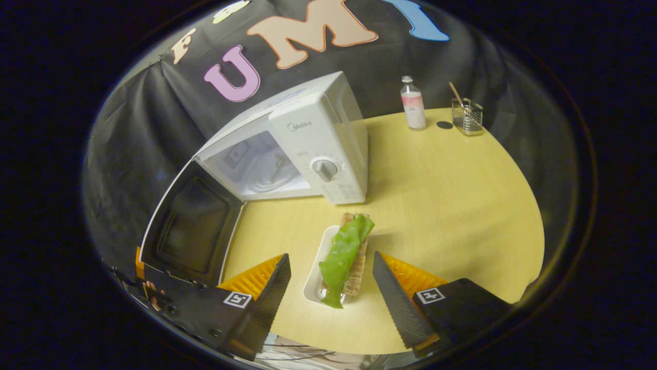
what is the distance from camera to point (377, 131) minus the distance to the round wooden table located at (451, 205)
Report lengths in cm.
22.7 centimetres
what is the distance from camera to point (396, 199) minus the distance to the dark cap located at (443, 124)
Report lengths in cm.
-7.9 centimetres
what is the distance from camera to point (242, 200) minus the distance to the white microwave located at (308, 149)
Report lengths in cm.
21.2 centimetres
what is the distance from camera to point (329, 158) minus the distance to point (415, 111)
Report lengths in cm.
-11.5 centimetres
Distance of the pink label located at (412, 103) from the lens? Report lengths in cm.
33.9 centimetres
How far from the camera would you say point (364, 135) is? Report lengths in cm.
39.4 centimetres
